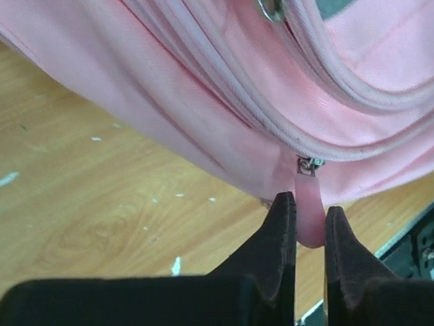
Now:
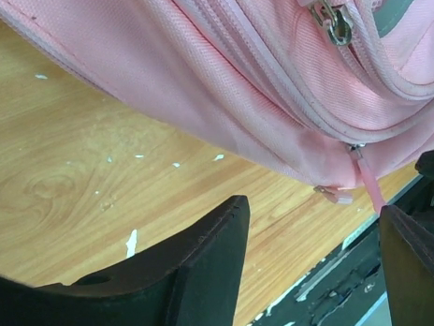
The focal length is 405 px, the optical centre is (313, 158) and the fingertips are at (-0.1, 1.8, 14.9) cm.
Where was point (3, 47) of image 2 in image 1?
[67, 119]
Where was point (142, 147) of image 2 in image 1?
[181, 187]
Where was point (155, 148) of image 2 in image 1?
[193, 187]
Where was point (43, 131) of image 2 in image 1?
[101, 183]
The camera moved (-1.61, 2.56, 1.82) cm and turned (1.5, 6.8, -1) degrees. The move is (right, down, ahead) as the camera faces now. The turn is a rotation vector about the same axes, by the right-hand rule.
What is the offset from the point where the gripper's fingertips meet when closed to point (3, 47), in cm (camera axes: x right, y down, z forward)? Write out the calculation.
Same point in image 1: (67, 119)
Lens distortion: small
Corrected for the turn = (67, 119) rotated by (-1.5, -6.8, 1) degrees = (-3, 122)
Shift in y = 122 - 47 = 75 px
Pixels from centre = 122 - 158 = -36 px
Depth = (focal length · move down - pixels from centre · move ahead) / shift = (405 · 2.56 - (-36) · 1.82) / 75 = (1036.8 - (-65.52)) / 75 = 1102.32 / 75 = 14.7 cm
Right of the camera ≈ -11.4 cm
Down from the camera ≈ -4.1 cm
From the fingertips = (right, down, depth) - fingertips = (-11.4, -4.1, 14.7) - (-0.1, 1.8, 14.9) = (-11.3, -5.9, -0.2) cm
Is that point where the fingertips would close? no
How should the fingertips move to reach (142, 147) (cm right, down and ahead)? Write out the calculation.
Same point in image 1: (181, 187)
Lens distortion: small
Corrected for the turn = (181, 187) rotated by (-1.5, -6.8, 1) degrees = (124, 196)
Shift in y = 196 - 147 = 49 px
Pixels from centre = 196 - 158 = 38 px
Depth = (focal length · move down - pixels from centre · move ahead) / shift = (405 · 2.56 - 38 · 1.82) / 49 = (1036.8 - 69.16) / 49 = 967.64 / 49 = 19.7 cm
Right of the camera = (x - centre x) · depth / focal length = (142 - 313) · 19.7 / 405 = -8.3 cm
Down from the camera = (y - centre y) · depth / focal length = (147 - 158) · 19.7 / 405 = -0.5 cm
From the fingertips = (right, down, depth) - fingertips = (-8.3, -0.5, 19.7) - (-0.1, 1.8, 14.9) = (-8.2, -2.3, 4.8) cm
Is that point where the fingertips would close? no
